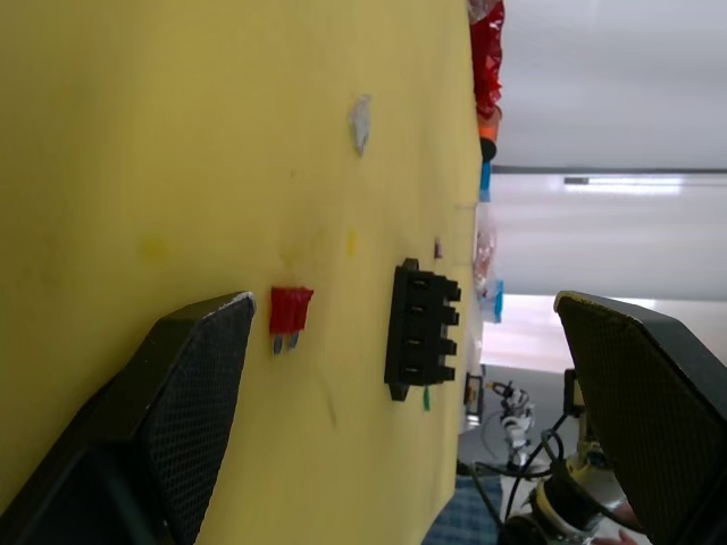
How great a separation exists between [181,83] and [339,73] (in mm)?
88

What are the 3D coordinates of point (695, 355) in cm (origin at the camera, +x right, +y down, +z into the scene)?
(4.9, 1.4, 6.5)

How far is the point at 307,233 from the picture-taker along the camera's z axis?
0.141 metres

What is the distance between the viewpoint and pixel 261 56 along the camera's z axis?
11.3 cm

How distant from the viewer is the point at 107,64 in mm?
72

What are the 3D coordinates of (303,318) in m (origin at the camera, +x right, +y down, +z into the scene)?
(-0.018, 0.016, 0.136)

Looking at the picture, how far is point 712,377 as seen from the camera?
6.2cm

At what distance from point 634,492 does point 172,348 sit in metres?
0.078

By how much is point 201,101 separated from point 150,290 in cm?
4.1

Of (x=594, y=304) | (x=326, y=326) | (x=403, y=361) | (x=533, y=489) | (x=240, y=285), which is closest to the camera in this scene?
(x=594, y=304)

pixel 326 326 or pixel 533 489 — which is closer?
pixel 326 326

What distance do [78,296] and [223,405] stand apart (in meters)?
0.030

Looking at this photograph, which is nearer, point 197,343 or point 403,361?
point 197,343

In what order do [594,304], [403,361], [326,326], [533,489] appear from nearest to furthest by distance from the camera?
[594,304] → [326,326] → [403,361] → [533,489]

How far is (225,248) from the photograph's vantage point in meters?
0.101

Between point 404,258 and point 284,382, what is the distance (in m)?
0.160

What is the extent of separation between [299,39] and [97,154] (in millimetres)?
83

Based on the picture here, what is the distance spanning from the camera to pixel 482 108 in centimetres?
68.9

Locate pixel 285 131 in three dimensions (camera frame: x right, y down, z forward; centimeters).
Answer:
(-2.2, -3.8, 12.6)

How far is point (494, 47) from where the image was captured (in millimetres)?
666

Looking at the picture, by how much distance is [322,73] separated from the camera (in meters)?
0.149

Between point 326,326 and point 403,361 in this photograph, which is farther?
point 403,361

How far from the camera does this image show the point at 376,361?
0.226m
